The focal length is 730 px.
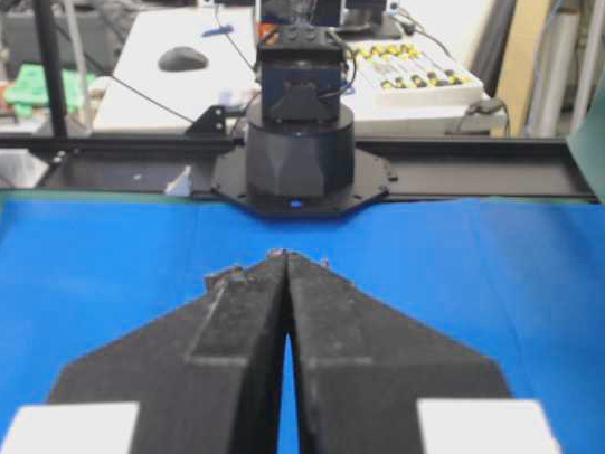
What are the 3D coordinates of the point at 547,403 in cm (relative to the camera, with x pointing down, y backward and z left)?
(13.4, -55.0, -18.6)

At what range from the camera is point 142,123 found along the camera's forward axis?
3.655ft

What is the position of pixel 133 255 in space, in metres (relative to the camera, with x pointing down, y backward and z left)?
(0.028, -0.724, 0.169)

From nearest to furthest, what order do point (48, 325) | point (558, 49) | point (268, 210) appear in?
point (48, 325) < point (268, 210) < point (558, 49)

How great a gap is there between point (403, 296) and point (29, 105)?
3.830m

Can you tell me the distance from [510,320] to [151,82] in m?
0.856

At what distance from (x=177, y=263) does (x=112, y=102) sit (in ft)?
1.859

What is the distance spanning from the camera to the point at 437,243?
753 millimetres

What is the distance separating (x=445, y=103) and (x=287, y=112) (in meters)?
0.440

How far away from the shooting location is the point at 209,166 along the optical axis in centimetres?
91.4

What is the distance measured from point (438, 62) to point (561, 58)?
0.890 meters

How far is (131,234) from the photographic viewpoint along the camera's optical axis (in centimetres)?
75.9

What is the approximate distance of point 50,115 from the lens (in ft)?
3.204

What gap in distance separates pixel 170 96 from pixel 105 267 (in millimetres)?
582

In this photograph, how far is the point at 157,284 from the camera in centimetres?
67.9

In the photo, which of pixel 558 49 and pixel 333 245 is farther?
pixel 558 49

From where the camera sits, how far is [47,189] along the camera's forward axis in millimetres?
844

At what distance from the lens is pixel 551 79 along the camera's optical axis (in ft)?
6.582

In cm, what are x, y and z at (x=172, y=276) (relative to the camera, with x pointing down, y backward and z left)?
(4.7, -69.1, 12.4)

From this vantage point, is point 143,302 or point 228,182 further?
point 228,182

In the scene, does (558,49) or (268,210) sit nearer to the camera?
(268,210)

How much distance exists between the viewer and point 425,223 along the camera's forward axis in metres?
0.790

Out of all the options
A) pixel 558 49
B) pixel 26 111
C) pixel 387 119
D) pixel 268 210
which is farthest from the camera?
pixel 26 111
